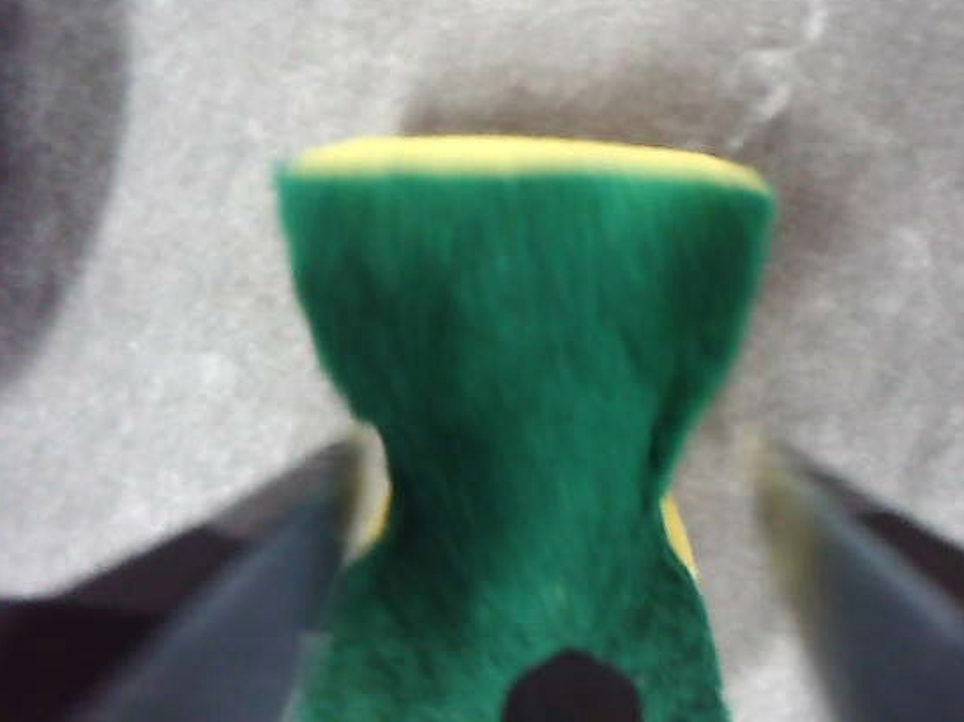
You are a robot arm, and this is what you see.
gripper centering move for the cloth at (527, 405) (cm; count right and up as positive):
[-0.4, +2.1]
